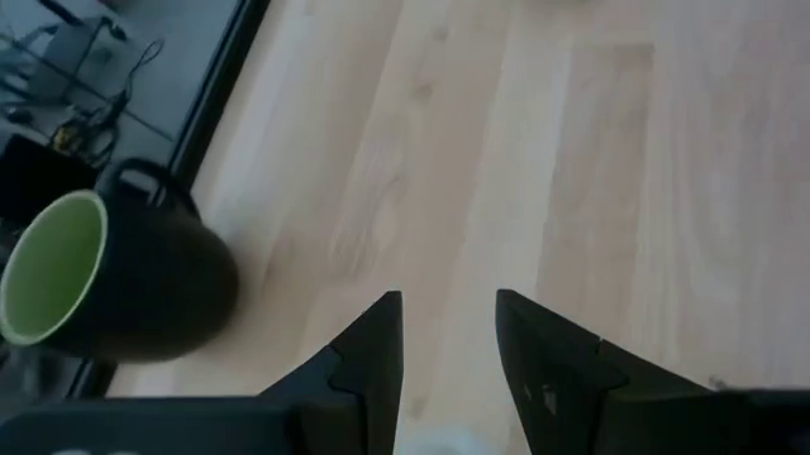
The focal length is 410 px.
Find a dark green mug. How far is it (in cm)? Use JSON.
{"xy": [119, 286], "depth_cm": 21.1}
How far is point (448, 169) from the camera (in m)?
0.28
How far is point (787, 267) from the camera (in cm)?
19.1
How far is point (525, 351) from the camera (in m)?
0.08
